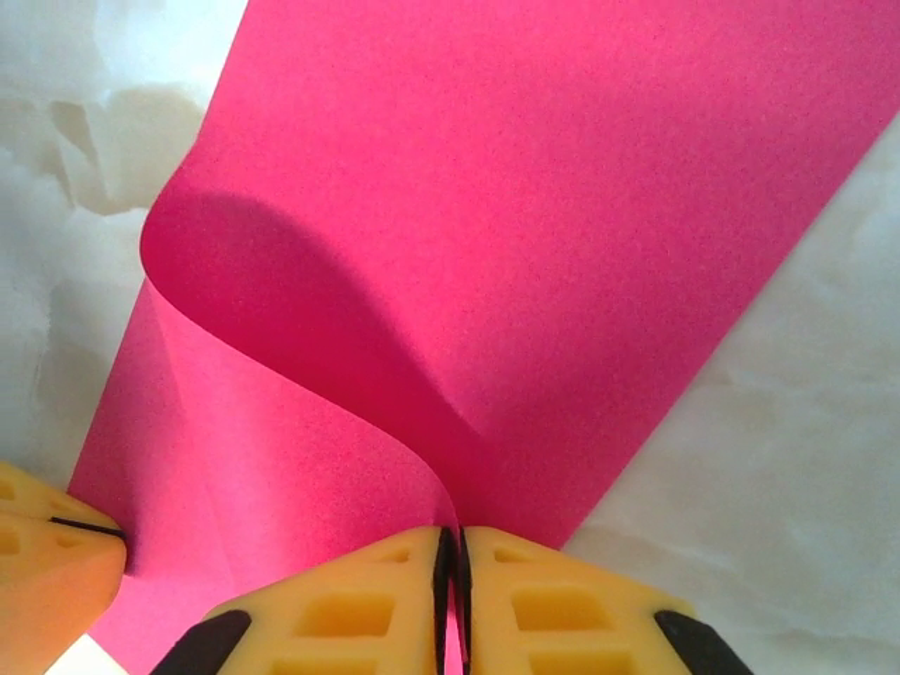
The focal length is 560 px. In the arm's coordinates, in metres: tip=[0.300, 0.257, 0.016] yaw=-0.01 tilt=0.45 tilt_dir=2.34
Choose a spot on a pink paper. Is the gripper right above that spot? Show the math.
Pink paper: pixel (457, 235)
Where the gripper would land: (465, 534)
Error right in the picture ≈ -0.001 m
Error up in the picture ≈ 0.053 m
Picture right, in the arm's axes = (cos(yaw), sin(yaw)) = (cos(-0.01), sin(-0.01)) = (1.000, -0.010)
Picture up, in the arm's axes = (-sin(yaw), cos(yaw)) = (0.010, 1.000)
Move = error right × picture right + error up × picture up = -0.001 × (1.000, -0.010) + 0.053 × (0.010, 1.000) = (0.000, 0.053) m
New position = tip + move = (0.300, 0.257) + (0.000, 0.053) = (0.300, 0.310) m
Distance to move = √(0.000² + 0.053²) = 0.053 m
Lined up (within 0.02 m)? 0.053 ≥ 0.02, so no
